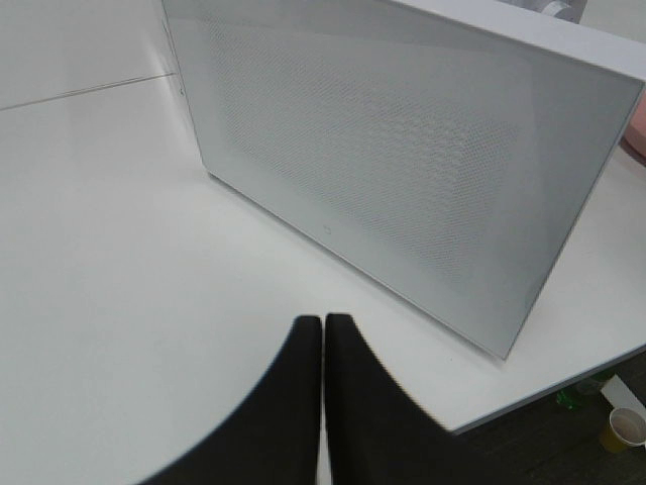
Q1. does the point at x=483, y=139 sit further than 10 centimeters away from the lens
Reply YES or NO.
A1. YES

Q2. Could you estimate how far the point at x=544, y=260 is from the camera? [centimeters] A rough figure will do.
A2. 28

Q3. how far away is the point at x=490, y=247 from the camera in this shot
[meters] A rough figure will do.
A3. 0.30

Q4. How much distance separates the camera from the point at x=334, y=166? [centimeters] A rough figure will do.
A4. 36

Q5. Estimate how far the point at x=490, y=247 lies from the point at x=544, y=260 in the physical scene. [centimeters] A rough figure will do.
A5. 3

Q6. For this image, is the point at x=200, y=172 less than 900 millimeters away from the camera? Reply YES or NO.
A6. YES

